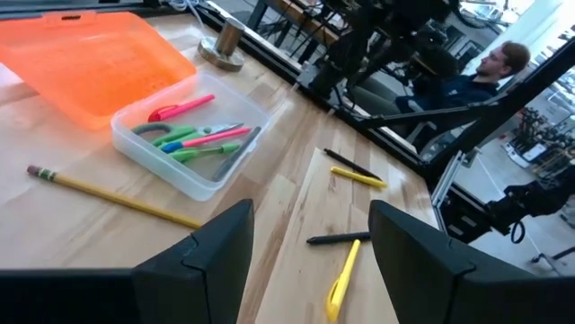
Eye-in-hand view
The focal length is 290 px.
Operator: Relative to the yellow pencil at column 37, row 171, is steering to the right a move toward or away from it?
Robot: Away from.
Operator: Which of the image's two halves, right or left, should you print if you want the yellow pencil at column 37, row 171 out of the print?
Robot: Right.
